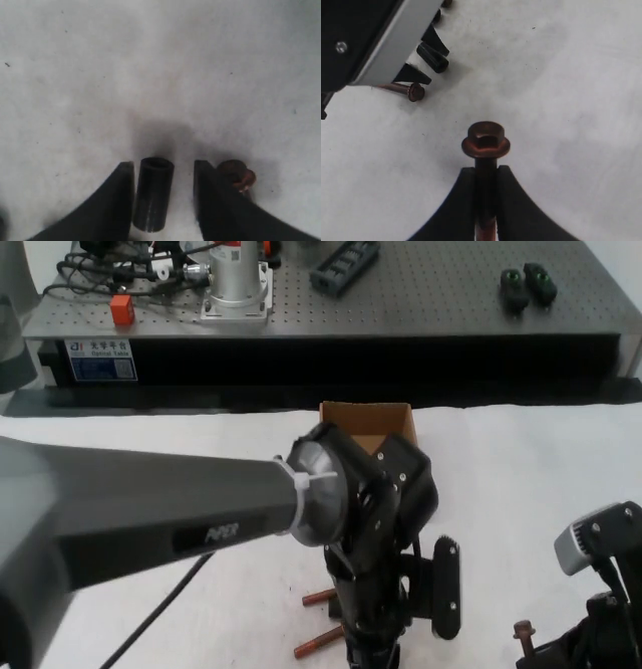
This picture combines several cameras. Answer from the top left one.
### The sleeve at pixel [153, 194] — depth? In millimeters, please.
About 124 millimeters.

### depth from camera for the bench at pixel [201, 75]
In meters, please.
Maybe 0.14 meters.

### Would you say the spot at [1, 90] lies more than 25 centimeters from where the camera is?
no

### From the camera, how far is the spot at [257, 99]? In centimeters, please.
The camera is 13 centimeters from the spot at [257, 99].

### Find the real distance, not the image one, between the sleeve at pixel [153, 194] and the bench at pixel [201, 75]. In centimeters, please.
Roughly 7 centimeters in a straight line.

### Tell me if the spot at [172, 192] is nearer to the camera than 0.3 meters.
yes

